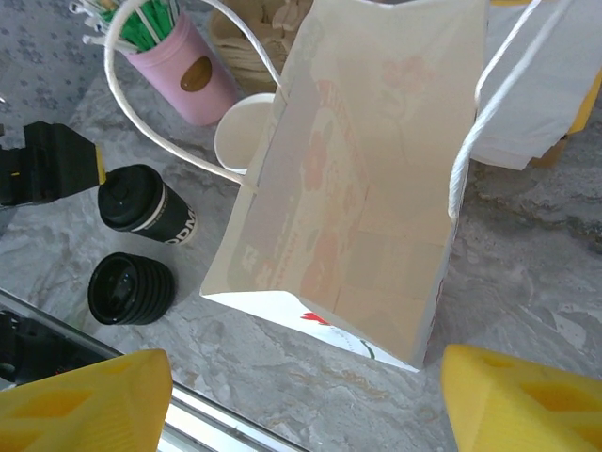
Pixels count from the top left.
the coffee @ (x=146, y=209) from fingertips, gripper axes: left 184 mm, then down 95 mm, then forward 332 mm
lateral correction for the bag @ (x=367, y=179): right
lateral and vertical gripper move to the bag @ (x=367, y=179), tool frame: right 80 mm, then down 68 mm
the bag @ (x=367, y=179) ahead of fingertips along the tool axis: 363 mm
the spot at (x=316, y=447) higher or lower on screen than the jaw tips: lower
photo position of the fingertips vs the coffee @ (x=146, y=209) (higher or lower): lower
